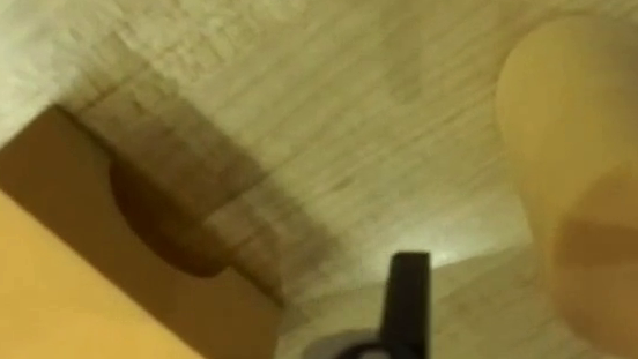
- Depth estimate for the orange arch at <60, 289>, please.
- around 178 millimeters
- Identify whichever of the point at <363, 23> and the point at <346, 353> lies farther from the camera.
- the point at <363, 23>
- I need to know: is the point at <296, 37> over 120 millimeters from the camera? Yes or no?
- yes
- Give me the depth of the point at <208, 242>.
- around 216 millimeters
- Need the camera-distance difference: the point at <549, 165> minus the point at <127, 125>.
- around -76 millimeters
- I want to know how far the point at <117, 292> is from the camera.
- around 177 millimeters
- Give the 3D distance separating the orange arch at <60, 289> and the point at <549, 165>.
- around 102 millimeters
